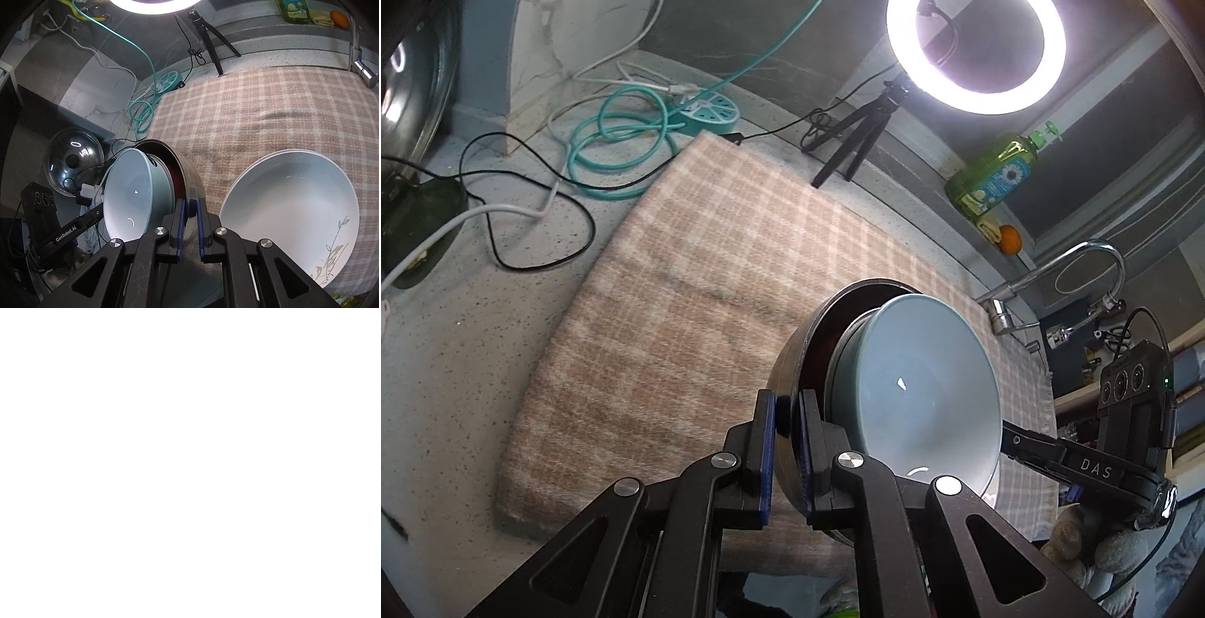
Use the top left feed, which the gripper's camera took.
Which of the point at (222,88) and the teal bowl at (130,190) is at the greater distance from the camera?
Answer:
The point at (222,88).
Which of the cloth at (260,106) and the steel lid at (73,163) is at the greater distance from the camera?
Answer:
The steel lid.
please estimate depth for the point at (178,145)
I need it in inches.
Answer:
12.6 inches.
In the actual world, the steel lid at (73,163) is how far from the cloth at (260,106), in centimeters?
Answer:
65.9 centimeters.
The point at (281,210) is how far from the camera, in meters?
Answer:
0.155 meters.
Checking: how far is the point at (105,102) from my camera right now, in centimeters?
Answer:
47.4 centimeters.
